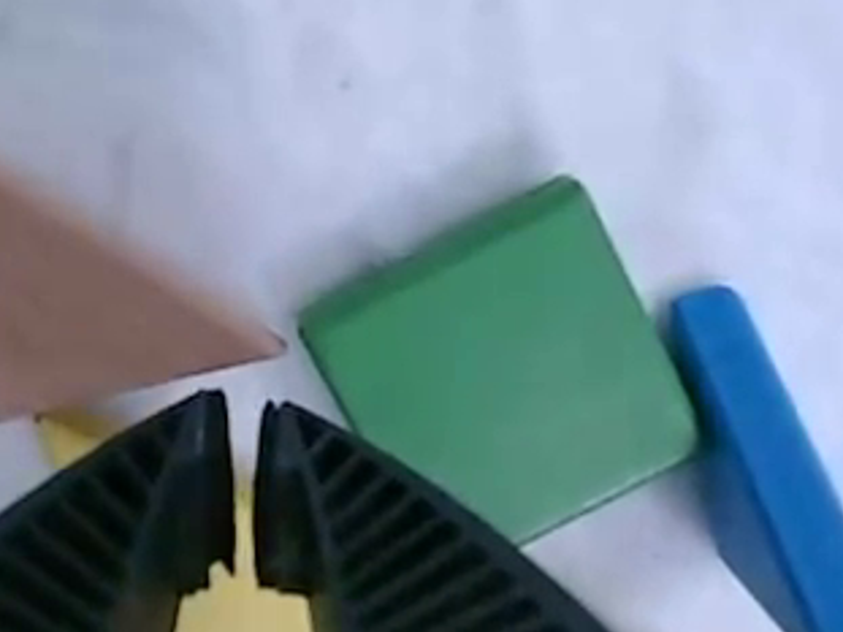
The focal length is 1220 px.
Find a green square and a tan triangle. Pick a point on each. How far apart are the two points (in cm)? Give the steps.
Green square: at (497, 359), depth ≈ 13.6 cm
Tan triangle: at (69, 318), depth ≈ 13.4 cm
Gap in the image plane ≈ 4.8 cm
Depth gap = 13.6 - 13.4 = 0.2 cm
Straight-line distance = √(gap in the image plane² + depth gap²) = √(4.8² + 0.2²) = 4.8 cm
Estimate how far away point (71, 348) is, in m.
0.14
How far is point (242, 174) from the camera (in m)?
0.14
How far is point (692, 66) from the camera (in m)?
0.14
